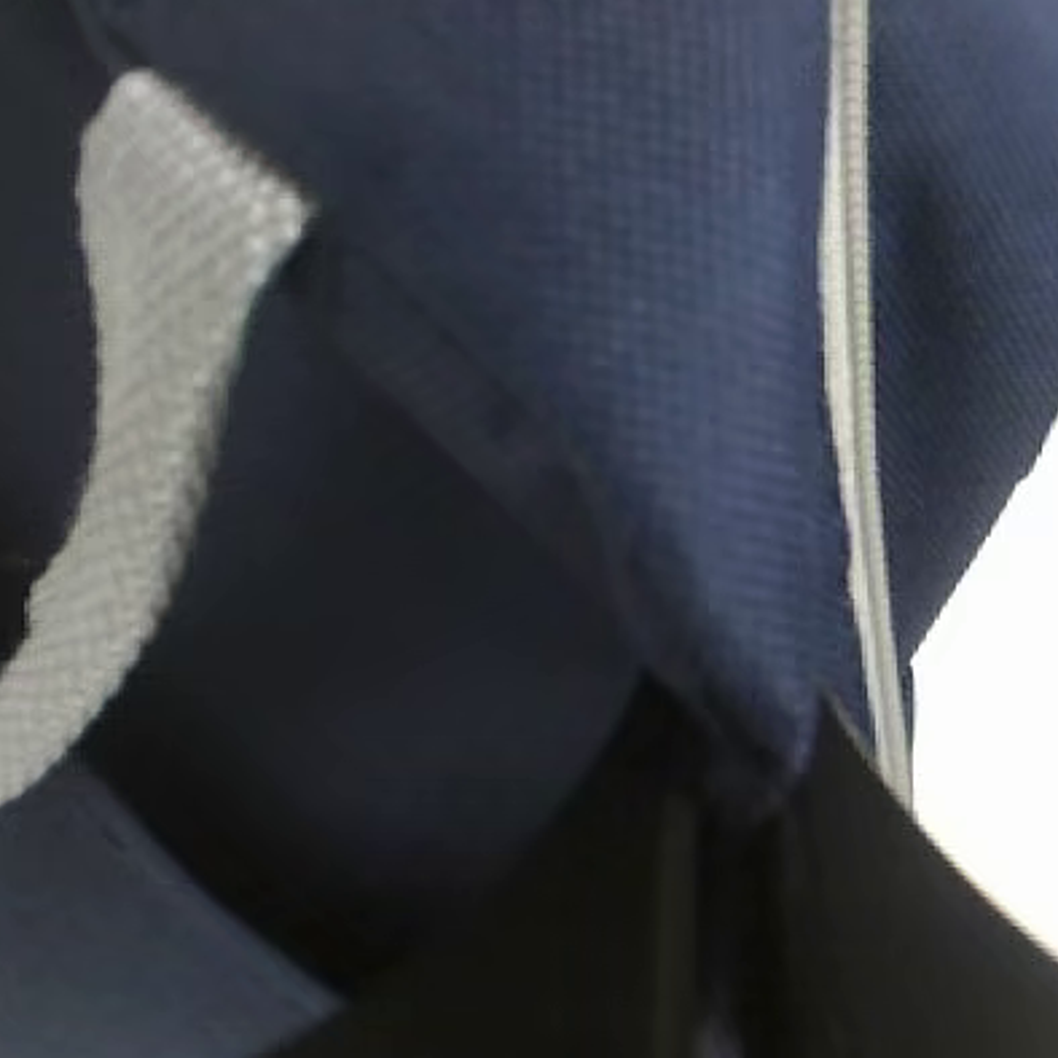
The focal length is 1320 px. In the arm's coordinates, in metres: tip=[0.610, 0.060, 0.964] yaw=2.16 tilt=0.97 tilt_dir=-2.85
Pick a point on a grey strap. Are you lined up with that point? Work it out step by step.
Grey strap: pixel (191, 205)
Spot straight below the gripper: (349, 1047)
Offset right in the image ≈ -0.055 m
Offset up in the image ≈ 0.032 m
Image right, in the arm's axes = (cos(yaw), sin(yaw)) = (cos(2.16), sin(2.16)) = (-0.556, 0.831)
Image up, in the arm's axes = (-sin(yaw), cos(yaw)) = (-0.831, -0.556)
Move = offset right * image right + offset up * image up = -0.055 * (-0.556, 0.831) + 0.032 * (-0.831, -0.556) = (0.004, -0.063) m
New position = tip + move = (0.610, 0.060) + (0.004, -0.063) = (0.614, -0.003) m
Distance to move = sqrt(0.004^2 + (-0.063)^2) = 0.063 m
Lined up (within 0.02 m)? 0.063 >= 0.02, so no
